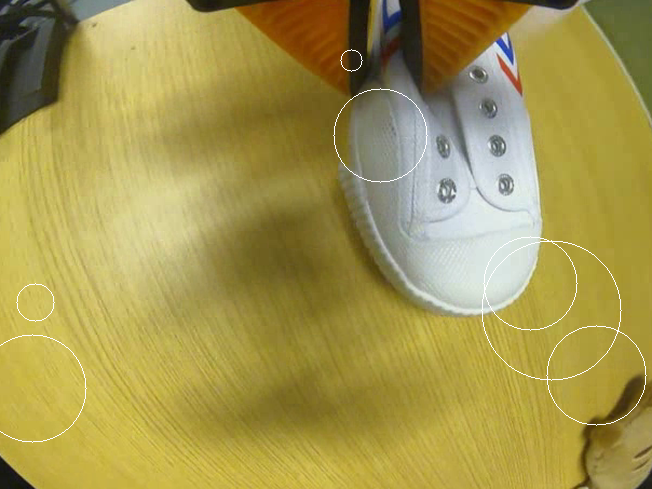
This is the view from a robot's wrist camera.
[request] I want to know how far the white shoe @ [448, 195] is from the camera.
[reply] 0.122 m
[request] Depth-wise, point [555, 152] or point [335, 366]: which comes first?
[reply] Point [335, 366]
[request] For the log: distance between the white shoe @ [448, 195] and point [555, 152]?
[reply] 0.163 m
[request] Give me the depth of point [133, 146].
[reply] 0.152 m
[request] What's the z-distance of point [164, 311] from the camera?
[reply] 0.157 m
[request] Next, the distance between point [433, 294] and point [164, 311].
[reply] 0.124 m
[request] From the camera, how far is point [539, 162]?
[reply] 0.209 m
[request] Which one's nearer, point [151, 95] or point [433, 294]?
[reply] Point [433, 294]
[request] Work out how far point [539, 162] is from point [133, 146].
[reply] 0.252 m
